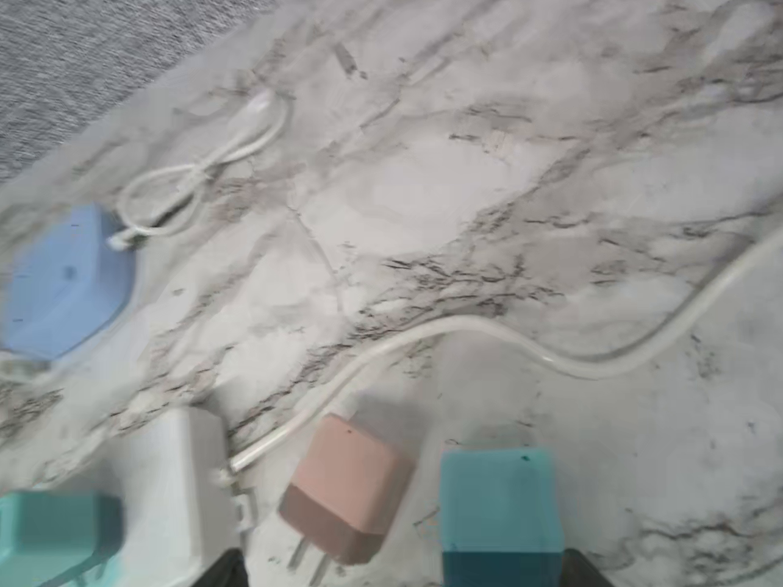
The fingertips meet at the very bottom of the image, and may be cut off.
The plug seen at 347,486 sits 16.8 centimeters from the camera.
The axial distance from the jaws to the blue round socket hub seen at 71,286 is 21.9 centimeters.
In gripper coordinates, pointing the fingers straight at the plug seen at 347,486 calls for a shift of 2.6 centimeters left and 3.6 centimeters down.
